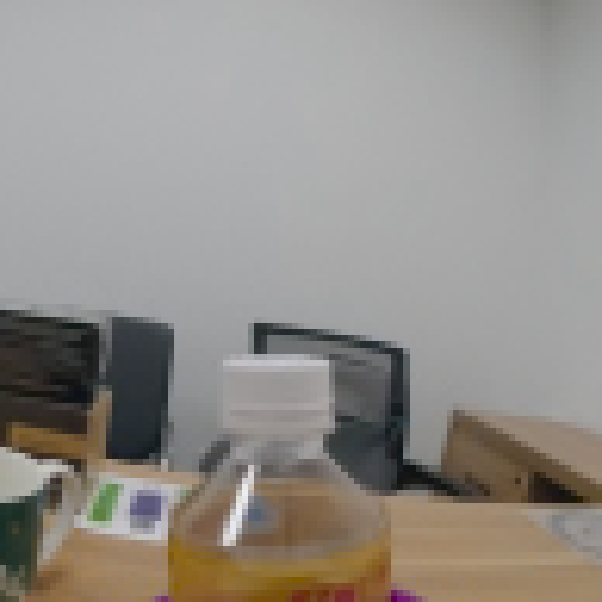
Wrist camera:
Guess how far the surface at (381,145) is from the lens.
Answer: 67.5 inches
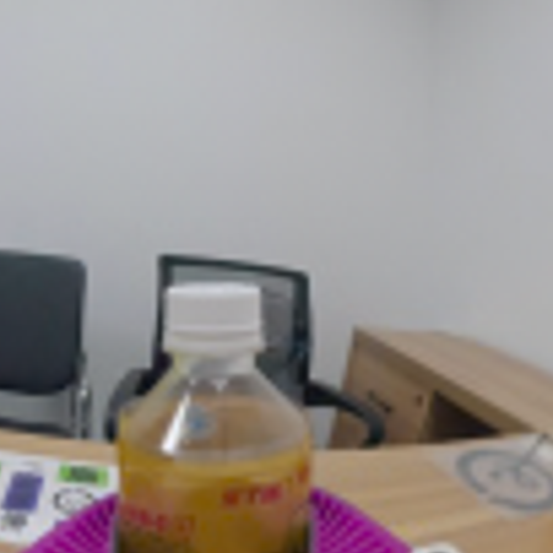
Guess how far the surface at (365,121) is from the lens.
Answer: 65.6 inches
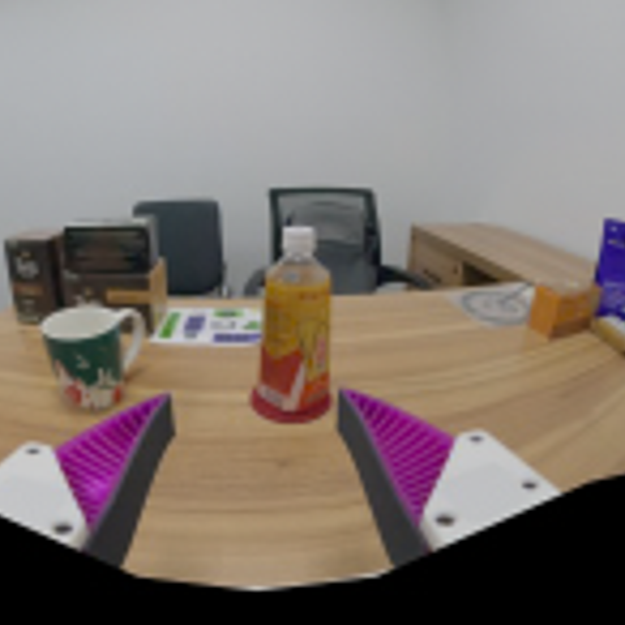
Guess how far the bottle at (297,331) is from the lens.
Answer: 13.2 inches
